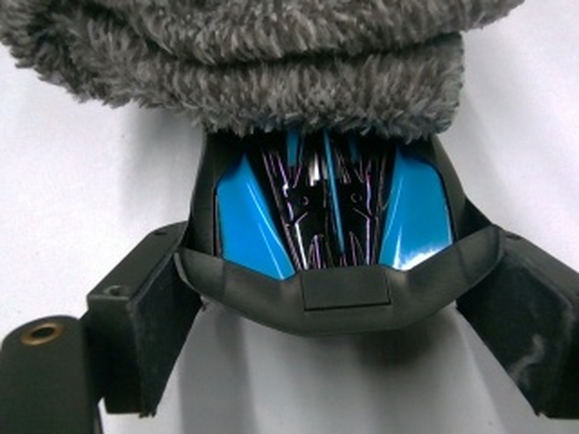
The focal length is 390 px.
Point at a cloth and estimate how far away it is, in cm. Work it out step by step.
Position in the image: (342, 66)
Endpoints: (37, 69), (462, 69)
Apparent size = 462 - 37 = 425 px
Actual size ≈ 9.1 cm
Depth = focal length × actual size / apparent size = 390 × 9.1 / 425 = 8.4 cm
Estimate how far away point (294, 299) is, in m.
0.069
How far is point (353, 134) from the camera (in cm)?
8.6
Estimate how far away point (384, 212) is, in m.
0.080
